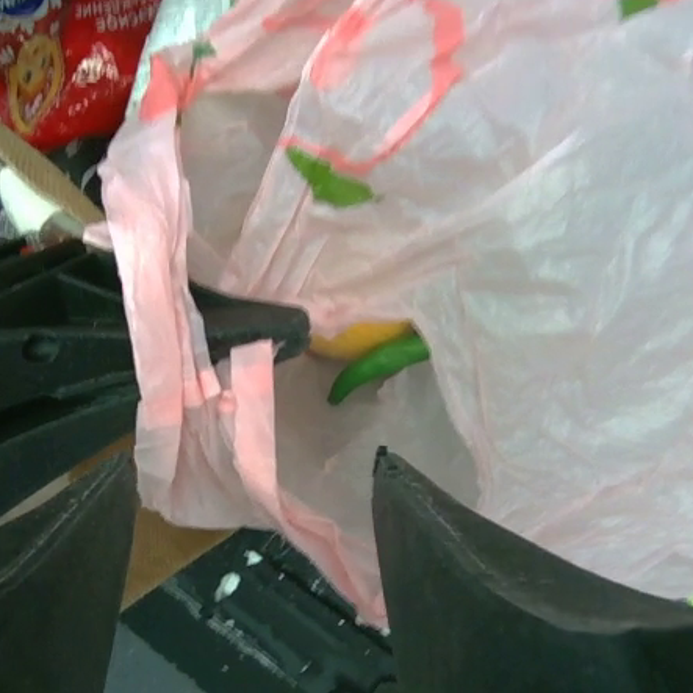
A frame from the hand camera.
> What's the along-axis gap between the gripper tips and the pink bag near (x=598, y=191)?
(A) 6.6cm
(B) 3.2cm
(A) 6.6cm
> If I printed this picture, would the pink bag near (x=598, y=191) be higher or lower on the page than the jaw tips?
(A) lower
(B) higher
(B) higher
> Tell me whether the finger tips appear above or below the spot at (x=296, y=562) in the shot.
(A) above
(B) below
(A) above
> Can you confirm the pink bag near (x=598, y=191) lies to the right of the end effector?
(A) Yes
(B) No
(A) Yes
